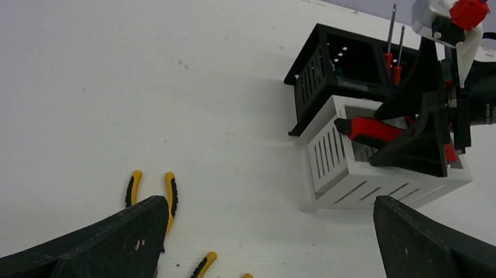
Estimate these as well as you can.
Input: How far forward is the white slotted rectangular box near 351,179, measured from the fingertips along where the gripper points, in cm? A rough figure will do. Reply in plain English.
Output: Measured along the approach axis, the fingertips are short of the white slotted rectangular box near 351,179 by 15 centimeters.
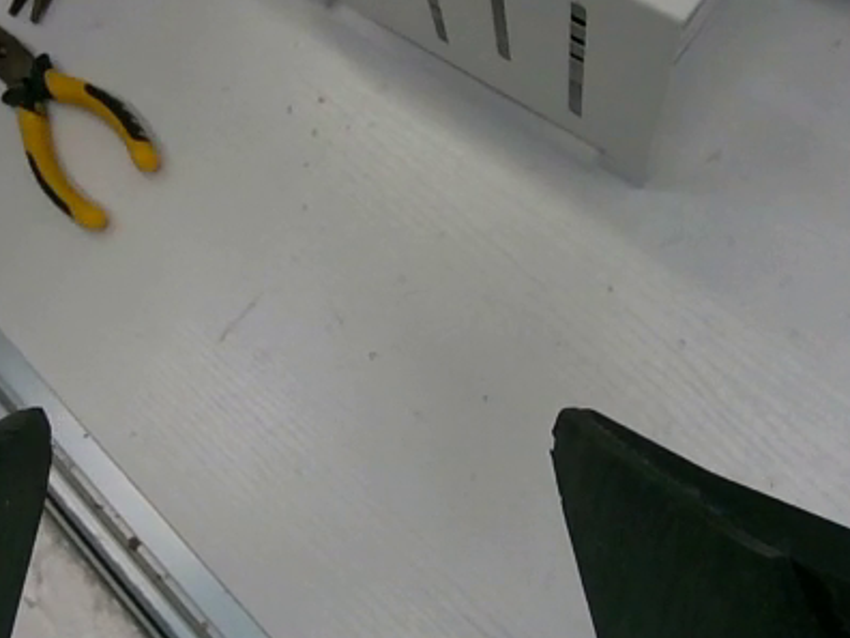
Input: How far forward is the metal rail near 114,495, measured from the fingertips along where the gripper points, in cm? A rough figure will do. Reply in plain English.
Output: Measured along the approach axis, the fingertips are short of the metal rail near 114,495 by 10 centimeters.
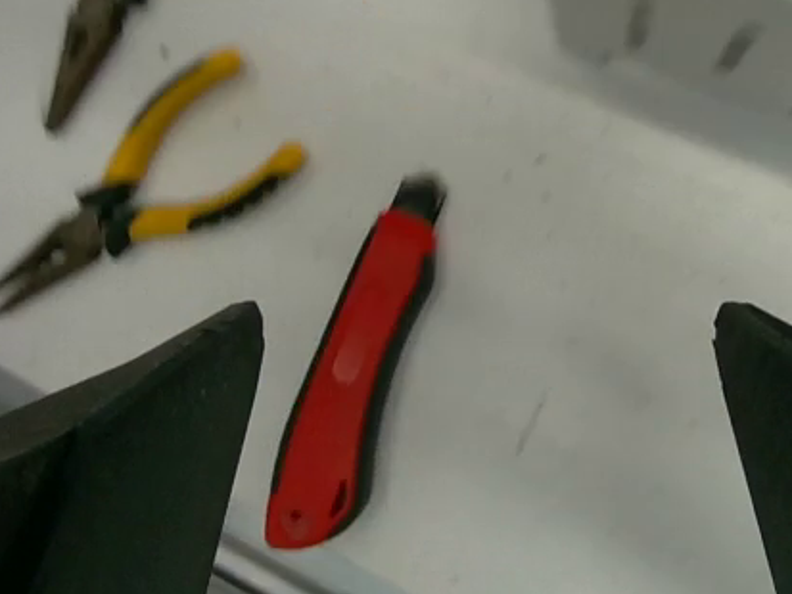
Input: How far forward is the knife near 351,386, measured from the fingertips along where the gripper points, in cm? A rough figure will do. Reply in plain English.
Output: Measured along the approach axis, the fingertips are short of the knife near 351,386 by 6 centimeters.
